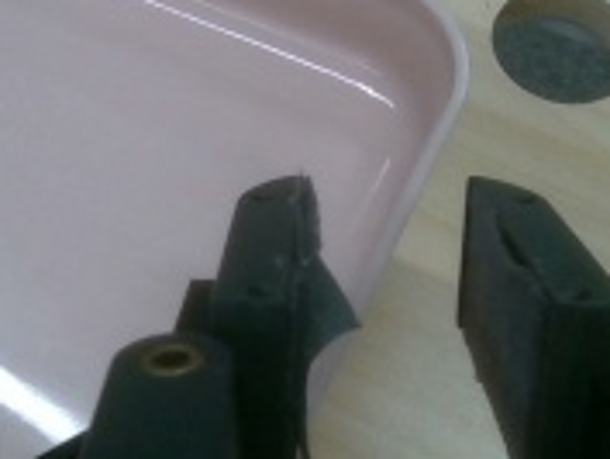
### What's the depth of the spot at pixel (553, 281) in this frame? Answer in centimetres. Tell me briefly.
It's about 7.6 cm away.

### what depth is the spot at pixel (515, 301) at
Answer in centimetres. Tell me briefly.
It's about 8.1 cm away.

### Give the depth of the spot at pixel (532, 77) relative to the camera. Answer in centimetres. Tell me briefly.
I'd say 25.3 cm.

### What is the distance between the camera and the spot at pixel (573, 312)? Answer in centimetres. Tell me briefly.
Depth: 7.3 cm.

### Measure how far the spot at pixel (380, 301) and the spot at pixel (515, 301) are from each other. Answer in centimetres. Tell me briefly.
I get 14.3 cm.

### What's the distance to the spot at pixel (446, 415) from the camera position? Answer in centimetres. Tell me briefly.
The camera is 21.1 cm from the spot at pixel (446, 415).

